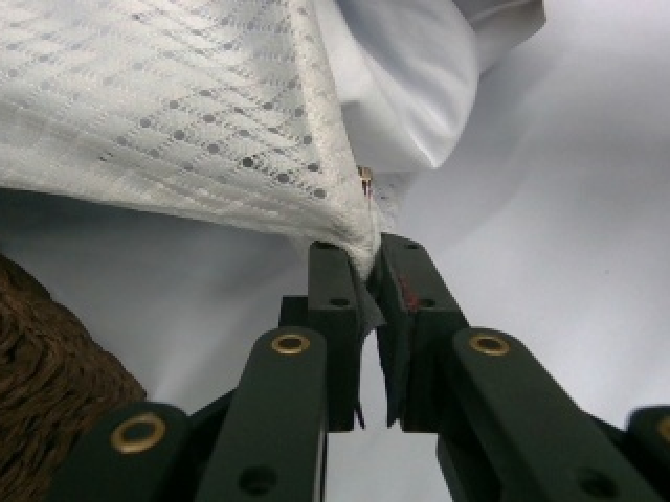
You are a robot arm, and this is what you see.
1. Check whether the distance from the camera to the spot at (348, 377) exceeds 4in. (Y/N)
N
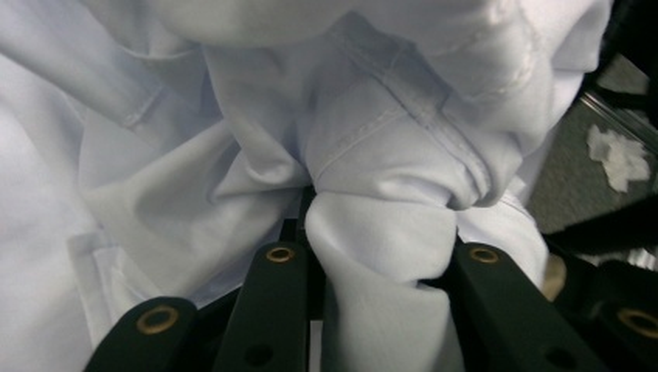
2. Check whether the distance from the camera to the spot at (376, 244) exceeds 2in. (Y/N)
Y
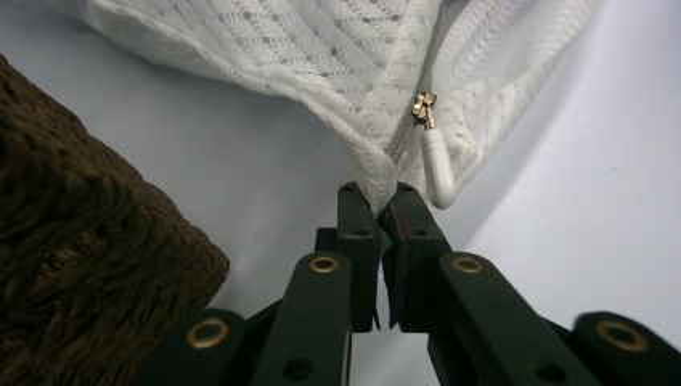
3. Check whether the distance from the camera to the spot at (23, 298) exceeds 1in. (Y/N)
Y
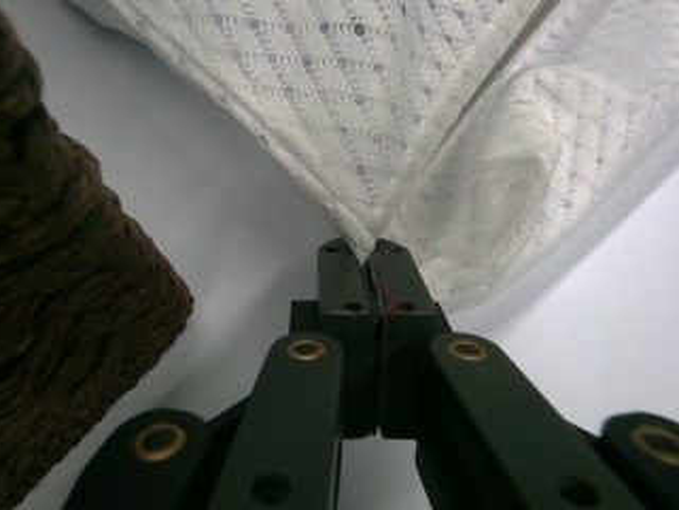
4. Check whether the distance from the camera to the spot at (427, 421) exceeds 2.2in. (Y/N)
Y
